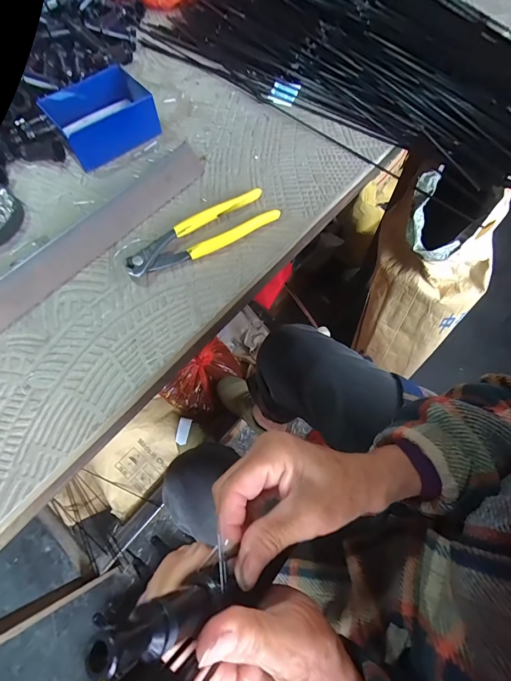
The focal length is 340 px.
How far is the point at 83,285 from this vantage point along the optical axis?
34.3cm

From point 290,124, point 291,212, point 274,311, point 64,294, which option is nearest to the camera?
point 64,294

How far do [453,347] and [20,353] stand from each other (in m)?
1.305

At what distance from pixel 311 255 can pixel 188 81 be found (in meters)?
0.606

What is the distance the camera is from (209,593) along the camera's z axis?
0.159 metres

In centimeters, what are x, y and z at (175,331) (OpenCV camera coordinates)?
(-7.5, -0.8, 32.0)

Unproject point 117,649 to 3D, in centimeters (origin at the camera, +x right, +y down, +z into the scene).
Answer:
(-4.4, 10.0, 11.1)

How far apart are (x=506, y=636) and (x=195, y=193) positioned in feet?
1.436

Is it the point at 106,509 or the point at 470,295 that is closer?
the point at 470,295

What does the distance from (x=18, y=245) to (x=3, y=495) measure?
0.816 feet

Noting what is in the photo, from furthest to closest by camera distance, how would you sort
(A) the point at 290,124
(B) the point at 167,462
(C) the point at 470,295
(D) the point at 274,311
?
(D) the point at 274,311 > (B) the point at 167,462 > (C) the point at 470,295 > (A) the point at 290,124

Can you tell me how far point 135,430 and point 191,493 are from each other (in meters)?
0.572

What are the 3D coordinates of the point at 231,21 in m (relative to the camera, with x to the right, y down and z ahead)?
(-0.036, -0.479, 0.517)

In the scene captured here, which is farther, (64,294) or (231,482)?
(64,294)

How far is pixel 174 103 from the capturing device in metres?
0.460

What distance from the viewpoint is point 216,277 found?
0.345m

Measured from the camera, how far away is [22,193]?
1.302ft

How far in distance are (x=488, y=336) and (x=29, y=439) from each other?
1.409 meters

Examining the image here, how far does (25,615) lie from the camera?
1.999ft

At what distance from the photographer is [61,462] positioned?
0.899ft

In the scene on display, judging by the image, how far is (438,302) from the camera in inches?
23.48

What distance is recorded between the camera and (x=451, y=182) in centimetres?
39.5

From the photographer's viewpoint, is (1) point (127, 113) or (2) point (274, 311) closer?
(1) point (127, 113)
